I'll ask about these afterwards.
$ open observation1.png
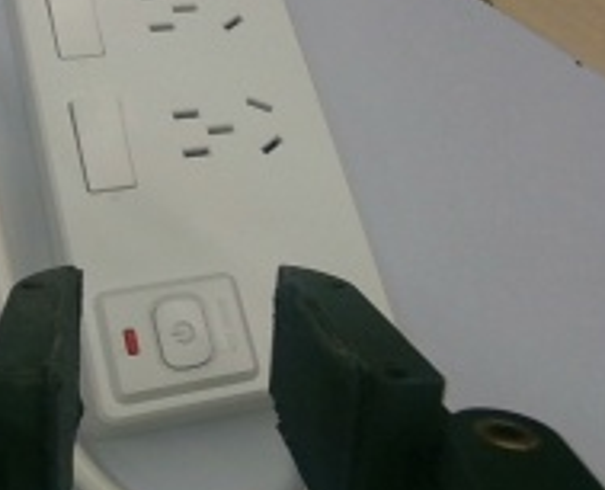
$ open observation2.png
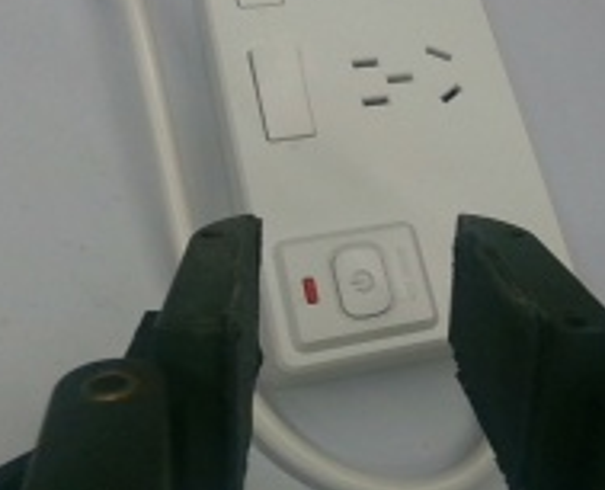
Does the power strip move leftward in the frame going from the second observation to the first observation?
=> yes
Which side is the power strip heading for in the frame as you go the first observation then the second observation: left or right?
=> right
